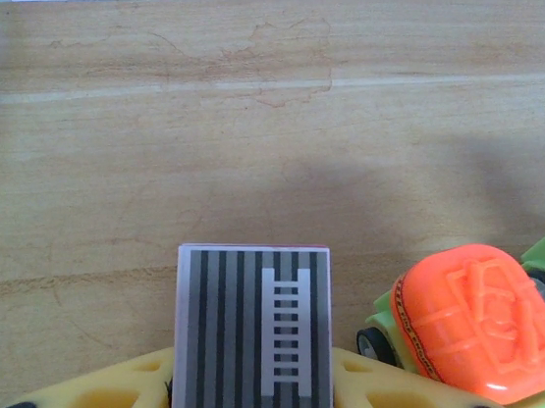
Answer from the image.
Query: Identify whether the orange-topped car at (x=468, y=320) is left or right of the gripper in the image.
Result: The orange-topped car at (x=468, y=320)? right.
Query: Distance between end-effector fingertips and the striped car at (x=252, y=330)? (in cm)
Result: Something like 3.0 cm.
